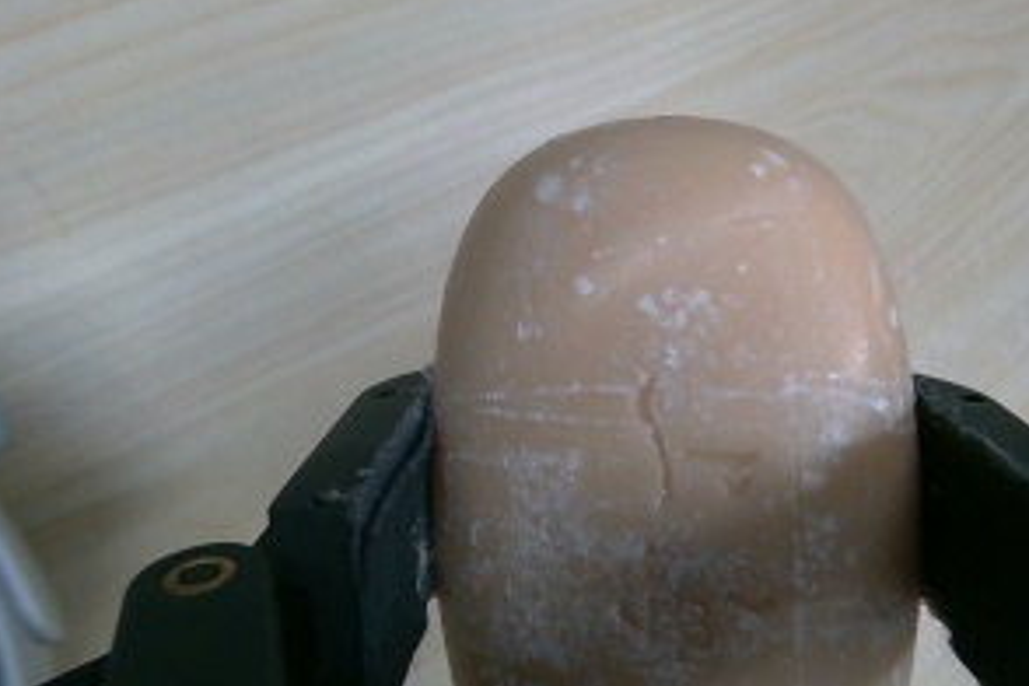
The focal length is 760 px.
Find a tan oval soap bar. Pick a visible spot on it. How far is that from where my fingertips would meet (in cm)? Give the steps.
Where the fingertips would meet: pixel (671, 421), depth ≈ 11.2 cm
Tan oval soap bar: pixel (677, 425), depth ≈ 7.9 cm
Forward = object depth − fingertip depth = 7.9 − 11.2 = -3.3 cm
Right of the fingertips ≈ -0.3 cm
Down from the fingertips ≈ -0.2 cm
Total distance = √(forward² + right² + down²) = √((-3.3)² + (-0.3)² + (-0.2)²) = 3.3 cm
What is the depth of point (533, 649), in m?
0.08
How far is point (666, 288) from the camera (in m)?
0.08
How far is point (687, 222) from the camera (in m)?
0.08
